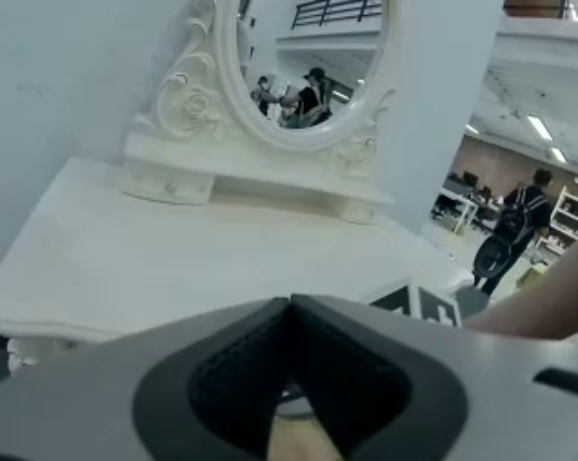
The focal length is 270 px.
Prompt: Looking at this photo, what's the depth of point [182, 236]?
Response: 440 millimeters, roughly.

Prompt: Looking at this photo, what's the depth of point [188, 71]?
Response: 487 millimeters, roughly.

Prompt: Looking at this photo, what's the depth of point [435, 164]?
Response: 1067 millimeters, roughly.

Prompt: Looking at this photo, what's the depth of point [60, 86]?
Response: 425 millimeters, roughly.

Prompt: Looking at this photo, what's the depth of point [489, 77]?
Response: 2948 millimeters, roughly.

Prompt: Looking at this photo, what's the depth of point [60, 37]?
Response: 370 millimeters, roughly.

